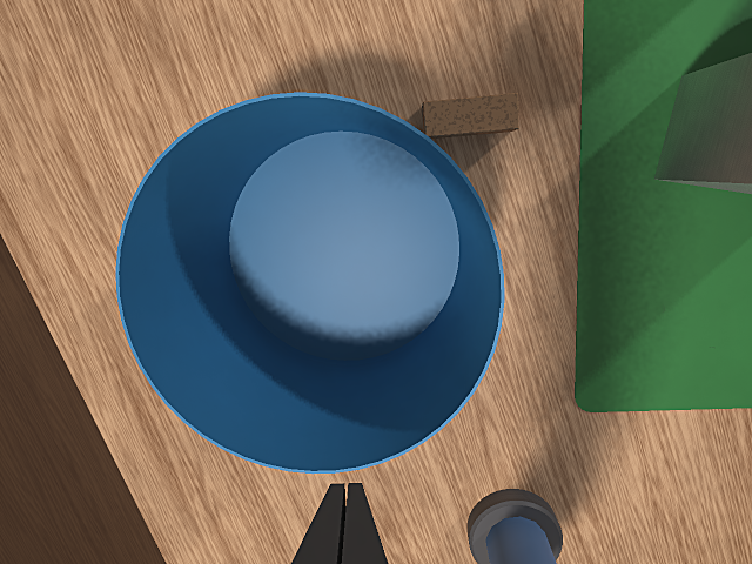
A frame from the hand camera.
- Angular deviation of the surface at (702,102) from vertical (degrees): 0 deg
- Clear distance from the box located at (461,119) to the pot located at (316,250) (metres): 0.012m
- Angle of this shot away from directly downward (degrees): 13 deg
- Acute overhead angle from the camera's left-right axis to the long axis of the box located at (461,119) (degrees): 5 deg
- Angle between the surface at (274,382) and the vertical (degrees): 3 deg
